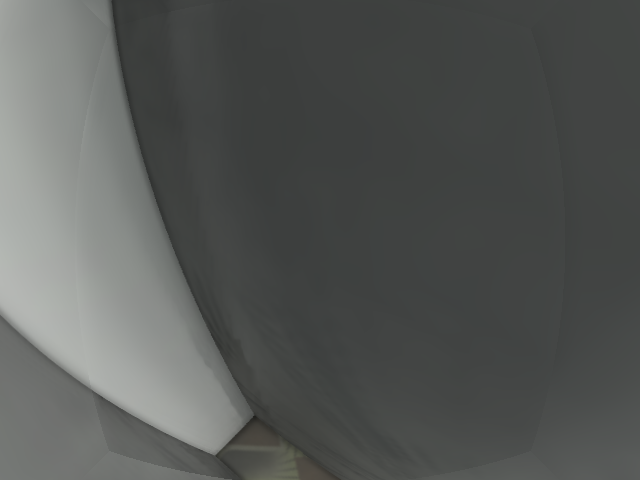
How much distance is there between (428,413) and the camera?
0.150 m

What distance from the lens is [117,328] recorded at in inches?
9.68

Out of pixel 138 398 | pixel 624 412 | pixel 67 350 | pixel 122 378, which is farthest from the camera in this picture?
pixel 138 398

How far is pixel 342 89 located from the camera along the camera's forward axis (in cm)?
7.8

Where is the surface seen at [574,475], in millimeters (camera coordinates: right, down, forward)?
(145, 134, 98)

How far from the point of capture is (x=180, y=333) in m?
0.333

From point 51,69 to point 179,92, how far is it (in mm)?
93

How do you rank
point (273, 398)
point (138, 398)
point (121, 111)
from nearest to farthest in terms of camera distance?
point (121, 111)
point (138, 398)
point (273, 398)

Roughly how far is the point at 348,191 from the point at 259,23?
62 mm

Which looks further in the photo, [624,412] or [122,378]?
[122,378]

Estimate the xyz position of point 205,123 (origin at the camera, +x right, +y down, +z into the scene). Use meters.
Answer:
(-0.051, -0.052, 0.126)

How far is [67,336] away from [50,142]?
0.163 m

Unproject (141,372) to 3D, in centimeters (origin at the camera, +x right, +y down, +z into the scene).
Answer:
(-20.7, 15.3, 29.9)

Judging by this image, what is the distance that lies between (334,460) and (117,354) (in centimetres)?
40.7

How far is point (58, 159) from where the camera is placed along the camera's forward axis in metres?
0.144

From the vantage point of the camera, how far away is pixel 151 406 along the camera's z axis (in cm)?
33.9

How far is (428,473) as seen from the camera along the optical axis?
0.218 m

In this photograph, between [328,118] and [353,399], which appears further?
[353,399]

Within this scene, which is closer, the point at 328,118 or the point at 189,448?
the point at 328,118

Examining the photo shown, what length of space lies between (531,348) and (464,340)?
0.026 meters

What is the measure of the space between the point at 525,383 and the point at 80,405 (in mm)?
300

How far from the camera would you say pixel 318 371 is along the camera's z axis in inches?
8.28

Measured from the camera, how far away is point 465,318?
0.096 metres
